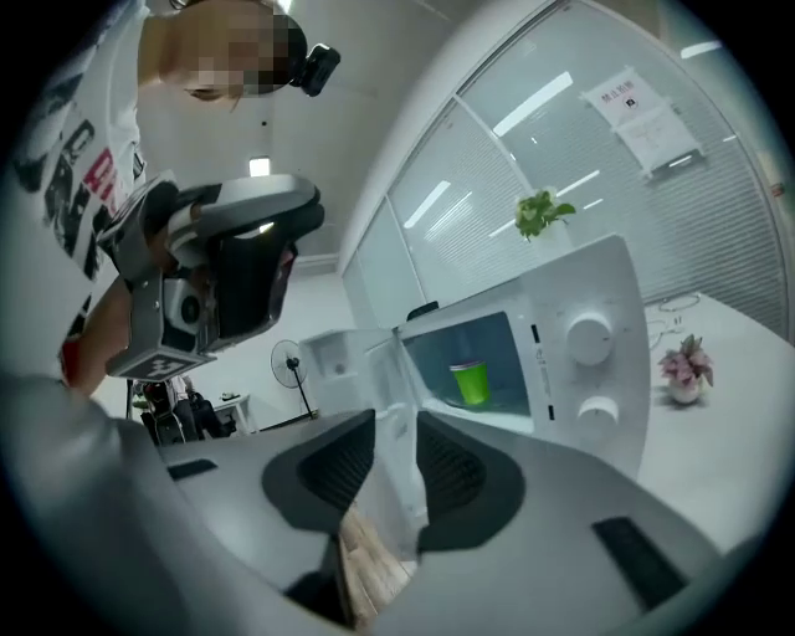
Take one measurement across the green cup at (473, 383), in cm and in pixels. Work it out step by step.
True size ≈ 5.8 cm
Opposite edges: (458, 387), (488, 381)
Apparent size = √((488 − 458)² + (387 − 381)²) = 31 px
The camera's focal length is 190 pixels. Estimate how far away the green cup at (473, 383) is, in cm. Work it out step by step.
Depth = focal length × true size / apparent size = 190 × 5.8 / 31 = 35.5 cm
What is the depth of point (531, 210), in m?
0.25
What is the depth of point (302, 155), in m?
1.98
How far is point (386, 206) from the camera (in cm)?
177.9
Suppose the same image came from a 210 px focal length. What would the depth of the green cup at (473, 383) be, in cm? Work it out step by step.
Depth = focal length × true size / apparent size = 210 × 5.8 / 31 = 39.3 cm
